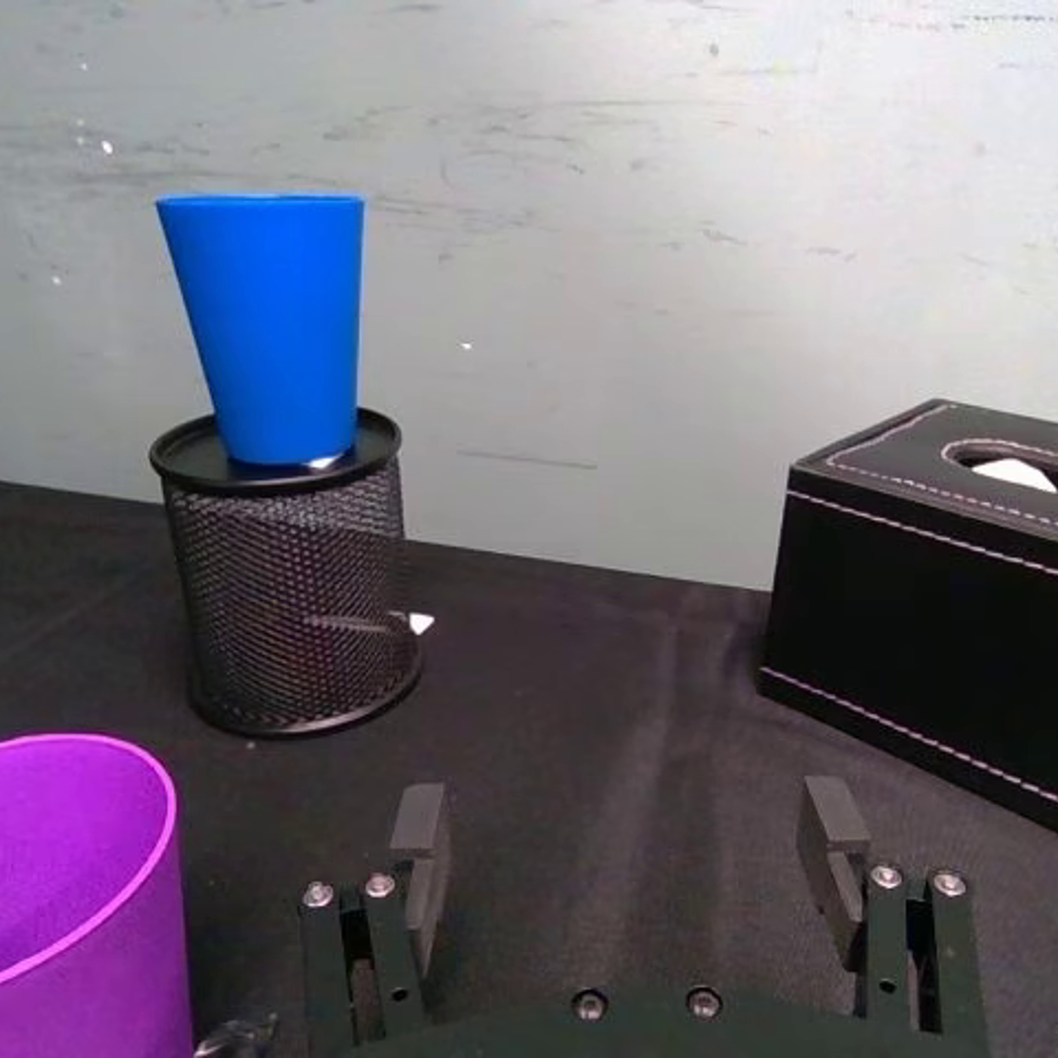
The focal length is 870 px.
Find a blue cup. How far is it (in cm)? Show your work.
Pixel: (270, 329)
Edge pixels: (192, 331), (358, 331)
Apparent size = 358 − 192 = 166 px
Real size ≈ 5.1 cm
Depth = focal length × real size / apparent size = 870 × 5.1 / 166 = 26.7 cm
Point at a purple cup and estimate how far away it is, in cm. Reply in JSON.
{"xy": [12, 902], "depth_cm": 18.2}
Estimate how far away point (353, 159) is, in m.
0.664
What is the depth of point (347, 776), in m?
0.290
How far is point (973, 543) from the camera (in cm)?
26.4
